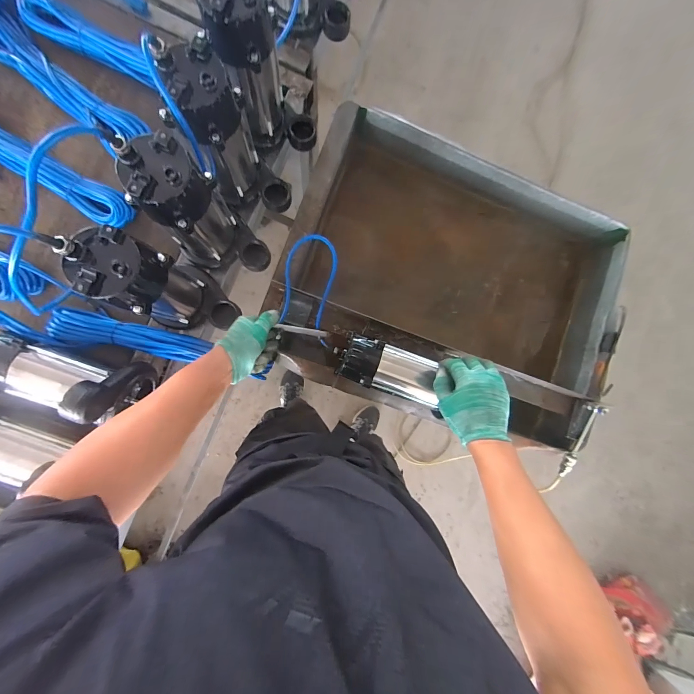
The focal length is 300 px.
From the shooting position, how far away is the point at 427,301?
2.600 ft

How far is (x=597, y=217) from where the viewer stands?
69.9 cm

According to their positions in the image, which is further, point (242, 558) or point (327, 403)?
point (327, 403)

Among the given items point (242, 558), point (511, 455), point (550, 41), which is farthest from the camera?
point (550, 41)

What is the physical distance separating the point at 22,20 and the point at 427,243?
86.7 cm

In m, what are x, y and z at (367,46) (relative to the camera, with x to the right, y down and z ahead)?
(0.093, -1.366, 1.347)

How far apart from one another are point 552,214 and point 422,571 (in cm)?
82.2

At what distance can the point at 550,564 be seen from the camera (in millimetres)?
317

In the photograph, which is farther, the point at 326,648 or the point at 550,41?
the point at 550,41

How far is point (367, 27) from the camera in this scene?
1305 millimetres

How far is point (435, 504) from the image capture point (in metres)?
1.419

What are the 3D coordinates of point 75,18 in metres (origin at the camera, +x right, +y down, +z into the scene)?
(-0.487, -0.588, 0.531)

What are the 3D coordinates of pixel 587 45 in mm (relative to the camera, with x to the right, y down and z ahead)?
(1266, -1587, 1562)

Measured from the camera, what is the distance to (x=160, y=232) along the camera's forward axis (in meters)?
0.562

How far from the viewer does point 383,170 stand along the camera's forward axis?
0.754m

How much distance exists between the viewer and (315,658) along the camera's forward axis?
163 mm

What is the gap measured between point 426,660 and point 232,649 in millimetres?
119

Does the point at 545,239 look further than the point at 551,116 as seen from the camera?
No

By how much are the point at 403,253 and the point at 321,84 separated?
1270 mm

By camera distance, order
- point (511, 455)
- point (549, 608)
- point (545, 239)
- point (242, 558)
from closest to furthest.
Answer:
1. point (242, 558)
2. point (549, 608)
3. point (511, 455)
4. point (545, 239)

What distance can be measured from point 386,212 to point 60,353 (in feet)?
2.469

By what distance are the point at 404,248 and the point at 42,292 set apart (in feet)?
2.535

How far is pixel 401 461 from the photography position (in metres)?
1.352
